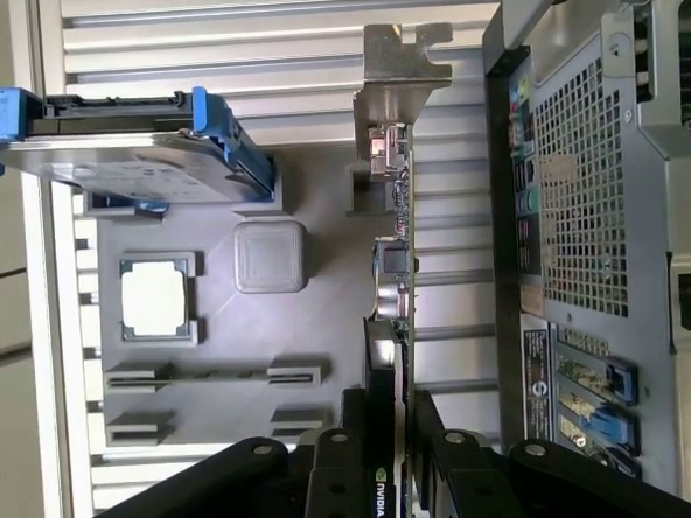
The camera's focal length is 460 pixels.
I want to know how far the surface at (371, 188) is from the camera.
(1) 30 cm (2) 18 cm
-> 1
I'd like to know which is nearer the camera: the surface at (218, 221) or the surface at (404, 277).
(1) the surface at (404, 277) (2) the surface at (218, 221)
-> 1
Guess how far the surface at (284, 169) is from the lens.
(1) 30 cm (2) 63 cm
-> 1
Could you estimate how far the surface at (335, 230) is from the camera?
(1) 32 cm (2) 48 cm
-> 1
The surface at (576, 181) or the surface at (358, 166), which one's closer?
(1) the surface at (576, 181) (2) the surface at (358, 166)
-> 1
